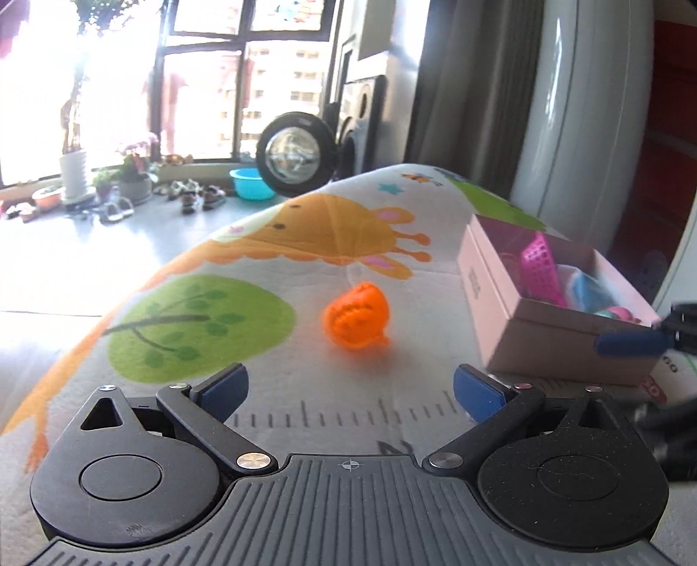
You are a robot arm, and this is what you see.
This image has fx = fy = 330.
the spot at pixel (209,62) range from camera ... 1.873 m
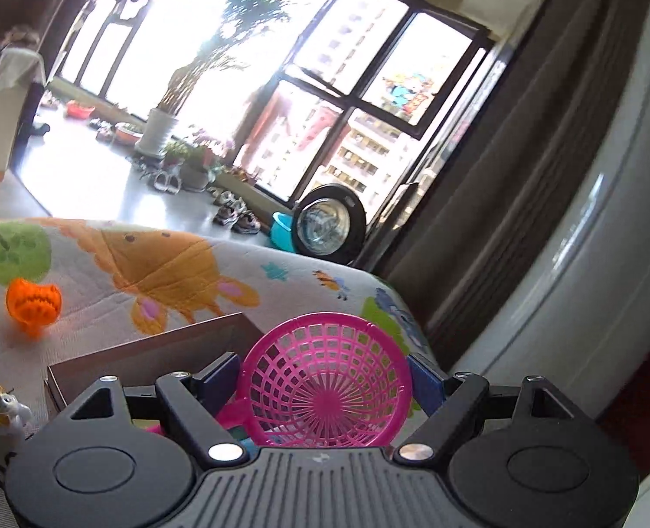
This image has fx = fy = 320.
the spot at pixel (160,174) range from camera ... 2.064 m
